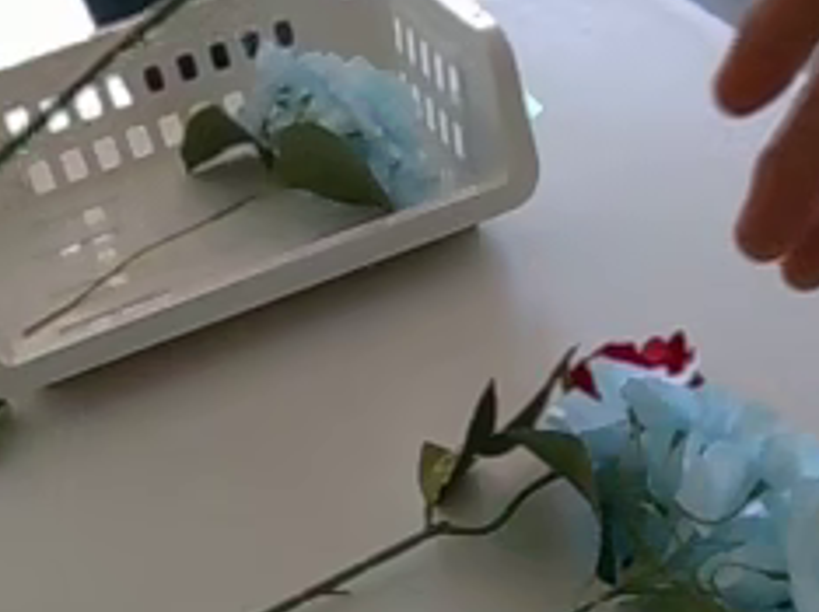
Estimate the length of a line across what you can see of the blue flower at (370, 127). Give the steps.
Real span ≈ 13.7 cm
Edges: (256, 71), (441, 162)
Span in pixels = sqrt((441 - 256)^2 + (162 - 71)^2) = 206 px
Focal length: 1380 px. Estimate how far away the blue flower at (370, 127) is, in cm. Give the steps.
Distance = focal length * real span / span in pixels = 1380 * 13.7 / 206 = 91.8 cm
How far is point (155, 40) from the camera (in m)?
0.978
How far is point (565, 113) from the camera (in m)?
0.972
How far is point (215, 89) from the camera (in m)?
0.999
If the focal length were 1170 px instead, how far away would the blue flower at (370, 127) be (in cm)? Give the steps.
Distance = focal length * real span / span in pixels = 1170 * 13.7 / 206 = 77.8 cm
